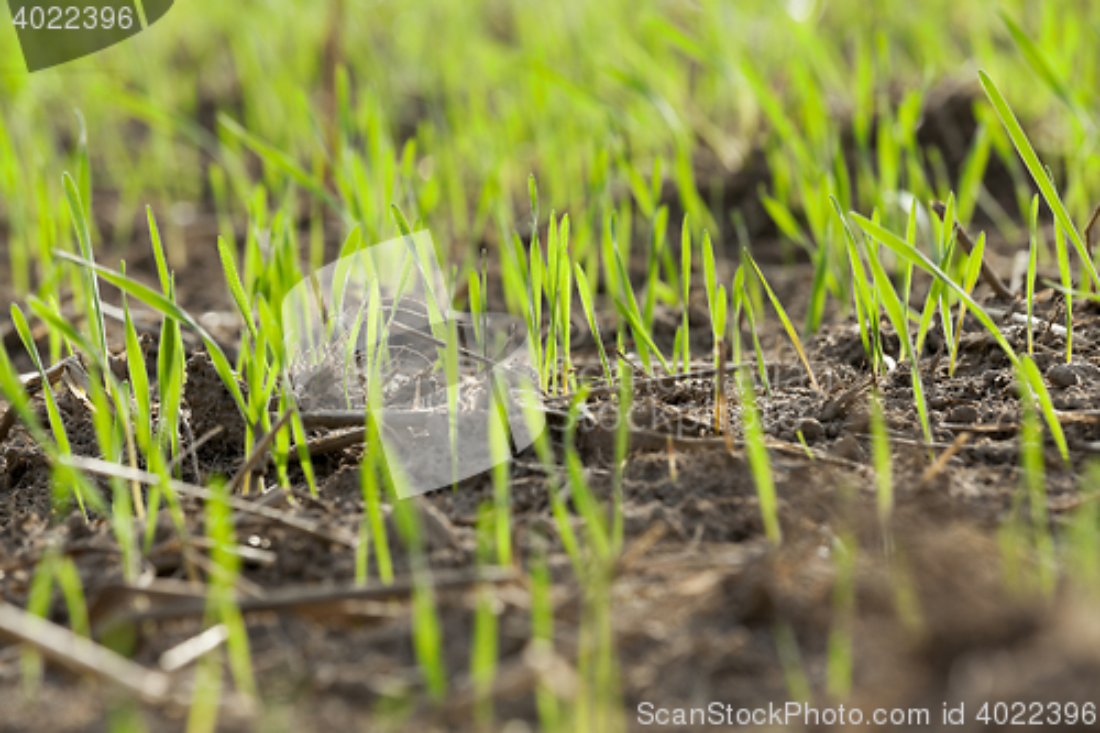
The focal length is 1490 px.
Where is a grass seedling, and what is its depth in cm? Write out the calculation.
Location: (982, 318)
Edges: (856, 214), (1068, 458)
Apparent size = √((1068 − 856)² + (458 − 214)²) = 323 px
Real size ≈ 10.0 cm
Distance = focal length × real size ÷ apparent size = 1490 × 10.0 ÷ 323 = 46.1 cm
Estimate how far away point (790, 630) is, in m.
0.40
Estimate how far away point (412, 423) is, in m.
0.50
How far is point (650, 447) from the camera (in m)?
0.49
